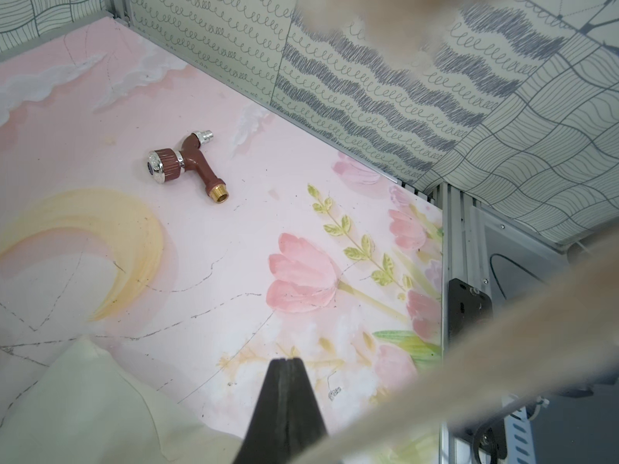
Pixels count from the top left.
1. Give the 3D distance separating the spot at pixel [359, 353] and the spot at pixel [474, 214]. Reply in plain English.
Between the spot at pixel [359, 353] and the spot at pixel [474, 214], the distance is 38.8 centimeters.
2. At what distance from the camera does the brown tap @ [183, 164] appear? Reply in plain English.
The brown tap @ [183, 164] is at a depth of 32.4 centimeters.
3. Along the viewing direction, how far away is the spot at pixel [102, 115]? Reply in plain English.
The spot at pixel [102, 115] has a depth from the camera of 33.9 centimeters.
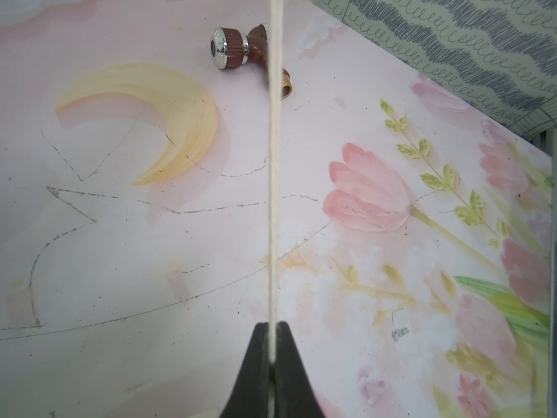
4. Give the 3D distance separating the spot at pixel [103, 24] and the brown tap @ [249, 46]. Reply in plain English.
Between the spot at pixel [103, 24] and the brown tap @ [249, 46], the distance is 17.9 centimeters.
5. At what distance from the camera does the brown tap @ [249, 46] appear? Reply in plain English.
The brown tap @ [249, 46] is at a depth of 27.4 centimeters.
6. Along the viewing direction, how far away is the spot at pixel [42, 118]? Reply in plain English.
The spot at pixel [42, 118] has a depth from the camera of 21.0 centimeters.
